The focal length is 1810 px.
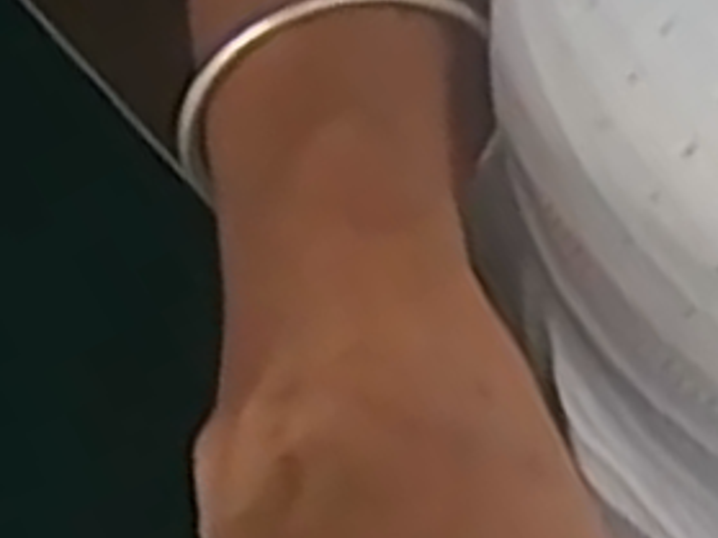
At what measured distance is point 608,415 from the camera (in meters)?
0.328

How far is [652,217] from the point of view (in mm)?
275

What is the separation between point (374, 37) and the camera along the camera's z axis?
0.311 metres

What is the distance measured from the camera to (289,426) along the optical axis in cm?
25.0

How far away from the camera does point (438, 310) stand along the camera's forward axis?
0.824 feet

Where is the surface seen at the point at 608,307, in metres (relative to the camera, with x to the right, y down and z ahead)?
(0.039, 0.006, 0.295)

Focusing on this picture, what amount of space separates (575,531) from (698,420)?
0.251 ft

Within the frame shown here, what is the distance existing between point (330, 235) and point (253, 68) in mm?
61

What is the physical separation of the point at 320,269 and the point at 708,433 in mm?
71

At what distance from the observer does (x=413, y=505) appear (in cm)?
22.2

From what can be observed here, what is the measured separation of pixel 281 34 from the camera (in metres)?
0.319

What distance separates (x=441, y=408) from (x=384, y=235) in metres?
0.034

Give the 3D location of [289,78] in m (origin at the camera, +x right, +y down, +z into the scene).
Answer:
(-0.012, -0.033, 0.311)

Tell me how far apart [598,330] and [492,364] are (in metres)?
0.060

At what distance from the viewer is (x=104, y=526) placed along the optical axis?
19.40 inches

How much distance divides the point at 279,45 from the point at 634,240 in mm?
76

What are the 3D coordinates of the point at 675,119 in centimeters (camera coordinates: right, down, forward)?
(4.5, -2.1, 26.7)

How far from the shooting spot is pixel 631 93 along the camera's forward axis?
10.68 inches
